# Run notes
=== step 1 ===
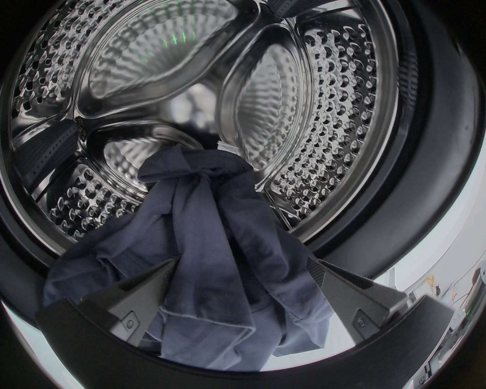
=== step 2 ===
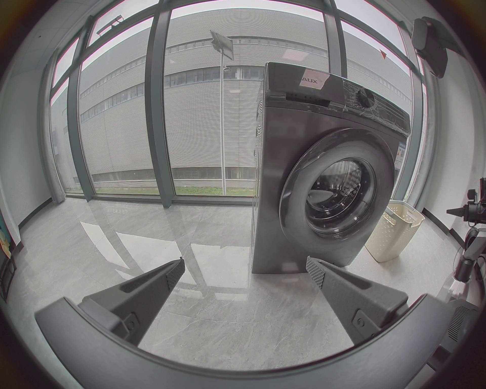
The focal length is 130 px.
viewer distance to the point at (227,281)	574 mm
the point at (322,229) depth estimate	462 mm
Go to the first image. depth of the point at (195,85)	165 mm
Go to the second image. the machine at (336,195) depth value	425 mm
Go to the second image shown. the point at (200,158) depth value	1101 mm
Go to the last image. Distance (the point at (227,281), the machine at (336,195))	622 mm
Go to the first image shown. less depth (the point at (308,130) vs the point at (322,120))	the point at (322,120)
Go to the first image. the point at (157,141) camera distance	213 mm
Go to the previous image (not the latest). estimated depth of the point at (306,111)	255 mm
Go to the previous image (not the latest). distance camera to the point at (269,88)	220 mm
